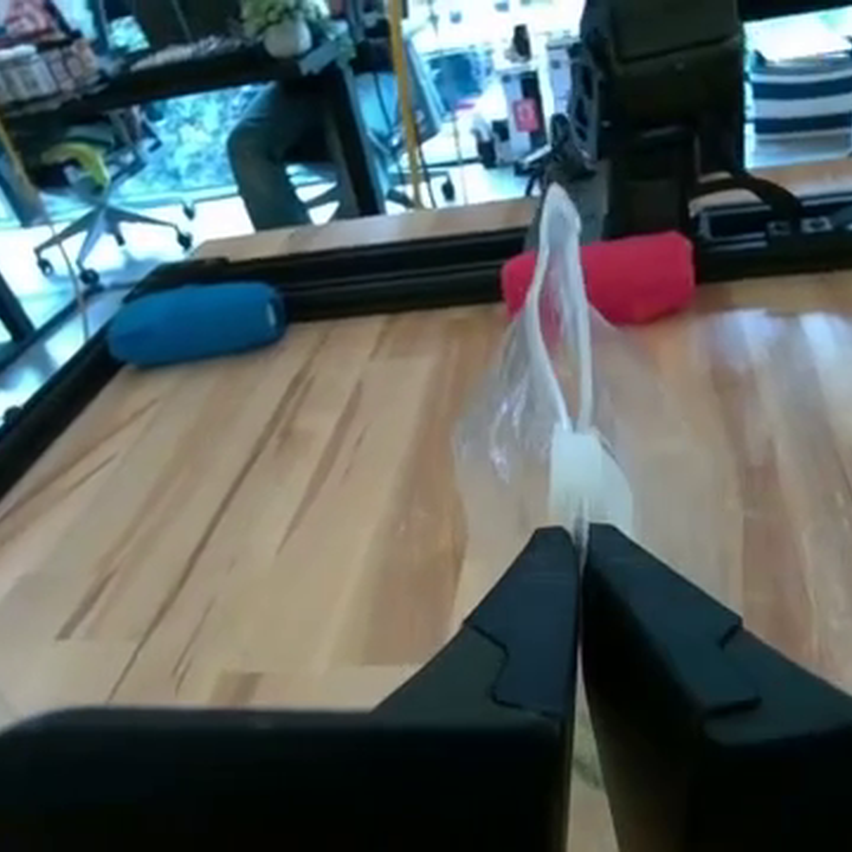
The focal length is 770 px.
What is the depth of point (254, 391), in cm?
47.4
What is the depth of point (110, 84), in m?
1.744
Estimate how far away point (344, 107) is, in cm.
205.5
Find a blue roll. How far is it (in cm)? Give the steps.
Pixel: (207, 320)
Edge pixels: (110, 336), (283, 309)
Apparent size = sqrt((283 - 110)**2 + (336 - 309)**2) = 175 px
True size ~ 11.6 cm
Depth = focal length * true size / apparent size = 770 * 11.6 / 175 = 51.0 cm
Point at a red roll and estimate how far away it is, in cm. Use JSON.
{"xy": [637, 268], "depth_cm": 43.6}
